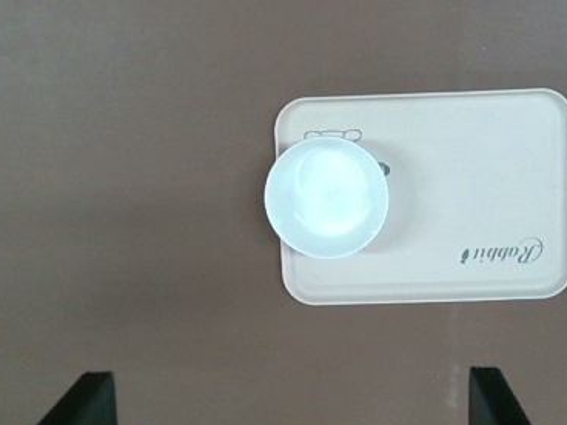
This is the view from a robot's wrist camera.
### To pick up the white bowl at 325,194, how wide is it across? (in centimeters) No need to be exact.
12 cm

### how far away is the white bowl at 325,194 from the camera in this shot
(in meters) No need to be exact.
0.61 m

